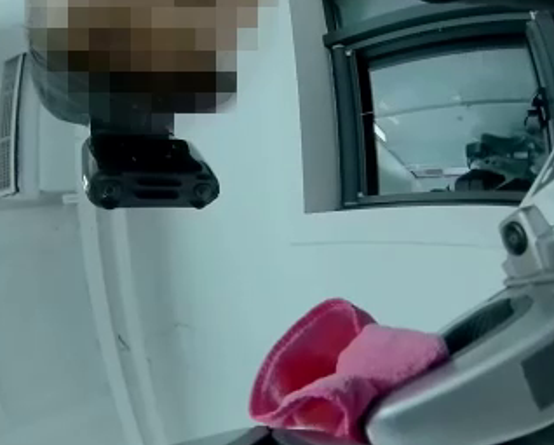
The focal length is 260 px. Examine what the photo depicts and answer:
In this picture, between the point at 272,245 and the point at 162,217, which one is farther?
the point at 162,217

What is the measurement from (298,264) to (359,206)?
29.7 cm

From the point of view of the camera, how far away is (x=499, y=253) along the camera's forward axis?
1.801ft

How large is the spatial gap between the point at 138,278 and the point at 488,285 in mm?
1863

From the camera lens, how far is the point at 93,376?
1.438 metres

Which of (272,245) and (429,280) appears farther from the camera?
(272,245)

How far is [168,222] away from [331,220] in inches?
41.38

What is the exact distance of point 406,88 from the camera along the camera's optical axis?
0.947 metres

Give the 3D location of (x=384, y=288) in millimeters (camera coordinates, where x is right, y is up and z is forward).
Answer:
(318, -182, 733)

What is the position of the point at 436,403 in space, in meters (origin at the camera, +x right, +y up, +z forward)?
(0.060, -0.061, 0.072)

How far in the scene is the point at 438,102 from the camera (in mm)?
880

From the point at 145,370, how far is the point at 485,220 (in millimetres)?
1733

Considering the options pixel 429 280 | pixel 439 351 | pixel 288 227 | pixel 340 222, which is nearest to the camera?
pixel 439 351

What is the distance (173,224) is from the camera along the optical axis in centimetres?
147.0

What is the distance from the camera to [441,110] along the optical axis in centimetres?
87.2

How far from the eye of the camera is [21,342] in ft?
3.782

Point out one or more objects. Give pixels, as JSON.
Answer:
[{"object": "cloth", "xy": [328, 376]}]

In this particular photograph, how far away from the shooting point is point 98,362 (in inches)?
58.77
